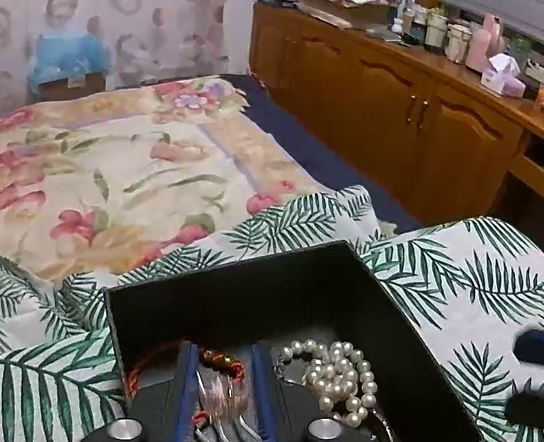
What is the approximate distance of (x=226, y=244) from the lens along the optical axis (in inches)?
25.57

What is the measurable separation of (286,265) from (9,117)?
1.175m

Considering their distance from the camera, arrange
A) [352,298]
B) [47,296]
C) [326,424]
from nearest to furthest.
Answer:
[326,424], [352,298], [47,296]

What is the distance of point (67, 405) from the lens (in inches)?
6.48

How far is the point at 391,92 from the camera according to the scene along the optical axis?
137.9cm

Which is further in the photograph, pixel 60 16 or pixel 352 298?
pixel 60 16

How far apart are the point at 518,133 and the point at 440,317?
40.59 inches

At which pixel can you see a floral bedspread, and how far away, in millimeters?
[46,176], 795 millimeters

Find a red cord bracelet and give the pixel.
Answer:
(154, 364)

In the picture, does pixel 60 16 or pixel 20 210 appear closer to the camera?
pixel 20 210

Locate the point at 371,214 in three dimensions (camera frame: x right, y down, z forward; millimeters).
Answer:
(193, -14, 751)

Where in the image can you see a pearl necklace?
(340,376)

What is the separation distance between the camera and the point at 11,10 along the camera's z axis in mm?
1280

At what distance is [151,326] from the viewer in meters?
0.178

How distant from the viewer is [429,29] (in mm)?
1473

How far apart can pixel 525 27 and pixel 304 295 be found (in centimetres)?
168.4

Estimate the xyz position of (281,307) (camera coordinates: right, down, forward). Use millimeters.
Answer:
(6, 47, 210)

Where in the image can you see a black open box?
(271,282)

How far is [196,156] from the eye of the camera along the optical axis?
3.071 ft

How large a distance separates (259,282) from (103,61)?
1779 millimetres

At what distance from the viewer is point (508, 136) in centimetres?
103.3
